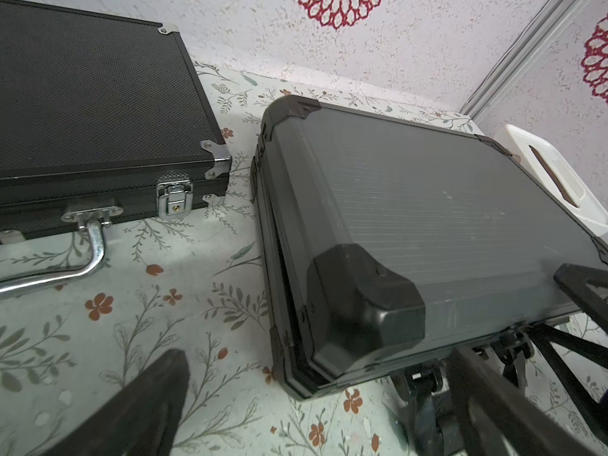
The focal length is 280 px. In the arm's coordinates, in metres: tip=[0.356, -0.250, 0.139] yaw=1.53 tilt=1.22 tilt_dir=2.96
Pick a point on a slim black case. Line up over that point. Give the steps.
Slim black case: pixel (66, 98)
Spot straight below the gripper: (252, 414)
Gap right in the image ~ -0.179 m
Gap up in the image ~ 0.169 m
Image right, in the arm's axes = (cos(yaw), sin(yaw)) = (cos(1.53), sin(1.53)) = (0.041, 0.999)
Image up, in the arm's axes = (-sin(yaw), cos(yaw)) = (-0.999, 0.041)
Move = gap right * image right + gap up * image up = -0.179 * (0.041, 0.999) + 0.169 * (-0.999, 0.041) = (-0.176, -0.172) m
New position = tip + move = (0.356, -0.250) + (-0.176, -0.172) = (0.180, -0.422) m
Length of the move = sqrt((-0.176)**2 + (-0.172)**2) = 0.246 m
Lined up already (within 0.02 m)? 0.246 >= 0.02, so no
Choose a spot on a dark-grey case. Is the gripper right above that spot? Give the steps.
Dark-grey case: pixel (443, 215)
Spot straight below the gripper: (252, 414)
Gap right in the image ~ 0.096 m
Gap up in the image ~ 0.101 m
Image right, in the arm's axes = (cos(yaw), sin(yaw)) = (cos(1.53), sin(1.53)) = (0.041, 0.999)
Image up, in the arm's axes = (-sin(yaw), cos(yaw)) = (-0.999, 0.041)
Move = gap right * image right + gap up * image up = 0.096 * (0.041, 0.999) + 0.101 * (-0.999, 0.041) = (-0.097, 0.100) m
New position = tip + move = (0.356, -0.250) + (-0.097, 0.100) = (0.259, -0.150) m
Length of the move = sqrt((-0.097)**2 + 0.100**2) = 0.139 m
Lined up (within 0.02 m)? 0.139 >= 0.02, so no
